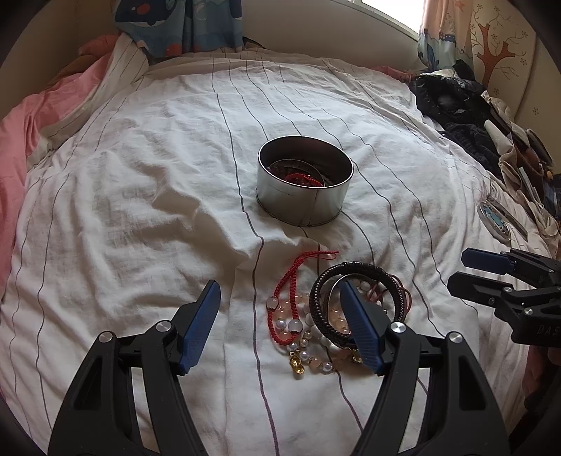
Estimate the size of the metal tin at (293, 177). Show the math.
Real size ≈ 8.8 cm
Edges: (258, 166), (345, 195)
Size in the image = √((345 - 258)² + (195 - 166)²) = 92 px
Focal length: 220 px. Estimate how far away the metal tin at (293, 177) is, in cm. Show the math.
Depth = focal length × real size / size in the image = 220 × 8.8 / 92 = 21.0 cm
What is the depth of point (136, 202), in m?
0.170
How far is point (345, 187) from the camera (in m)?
0.198
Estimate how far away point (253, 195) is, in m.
0.224
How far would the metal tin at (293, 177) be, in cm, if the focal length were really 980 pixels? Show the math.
Depth = focal length × real size / size in the image = 980 × 8.8 / 92 = 93.7 cm
